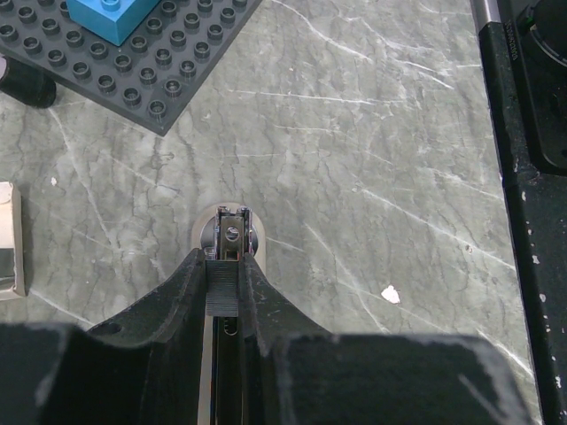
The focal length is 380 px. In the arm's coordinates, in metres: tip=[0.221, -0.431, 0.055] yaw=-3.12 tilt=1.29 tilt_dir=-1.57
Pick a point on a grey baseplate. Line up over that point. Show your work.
Grey baseplate: pixel (143, 77)
Where the gripper would land: (223, 265)
Offset right in the picture: about -0.047 m
Offset up in the picture: about 0.108 m
Picture right, in the arm's axes = (cos(yaw), sin(yaw)) = (cos(-3.12), sin(-3.12)) = (-1.000, -0.022)
Picture up, in the arm's axes = (-sin(yaw), cos(yaw)) = (0.022, -1.000)
Move = offset right * picture right + offset up * picture up = -0.047 * (-1.000, -0.022) + 0.108 * (0.022, -1.000) = (0.049, -0.107) m
New position = tip + move = (0.221, -0.431) + (0.049, -0.107) = (0.270, -0.538) m
Distance to move = sqrt(0.049^2 + (-0.107)^2) = 0.118 m
Lined up before moving (within 0.02 m)? 0.118 >= 0.02, so no
